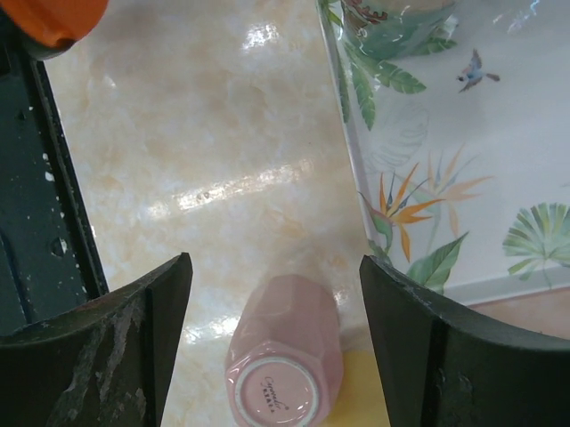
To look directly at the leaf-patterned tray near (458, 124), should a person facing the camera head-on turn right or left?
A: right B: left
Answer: B
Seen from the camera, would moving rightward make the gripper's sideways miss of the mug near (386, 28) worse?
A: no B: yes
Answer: A
